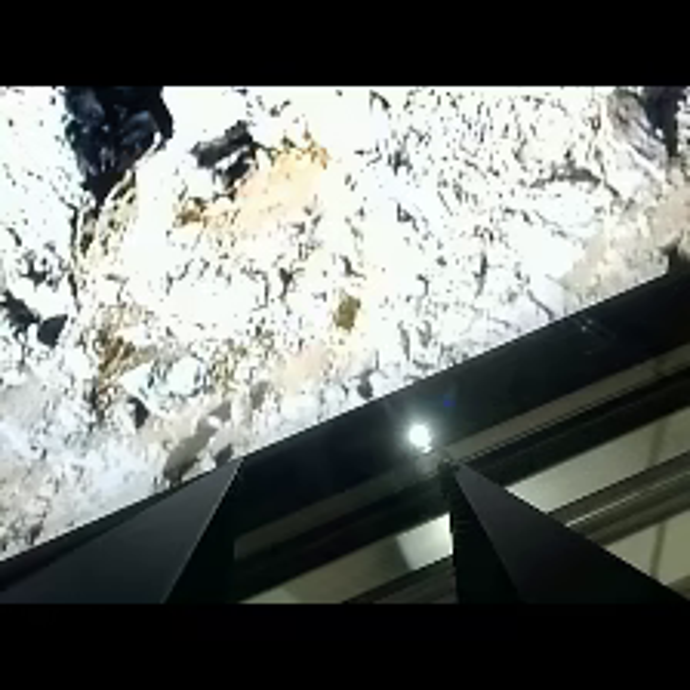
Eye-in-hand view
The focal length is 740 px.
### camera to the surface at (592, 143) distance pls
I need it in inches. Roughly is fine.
12 in

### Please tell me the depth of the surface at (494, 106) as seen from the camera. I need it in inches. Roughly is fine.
11 in

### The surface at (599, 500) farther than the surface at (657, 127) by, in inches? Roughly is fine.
2 in

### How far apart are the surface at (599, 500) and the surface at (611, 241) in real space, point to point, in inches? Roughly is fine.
5 in

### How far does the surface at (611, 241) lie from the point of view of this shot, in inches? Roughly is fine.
12 in

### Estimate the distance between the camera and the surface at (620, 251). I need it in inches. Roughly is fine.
12 in

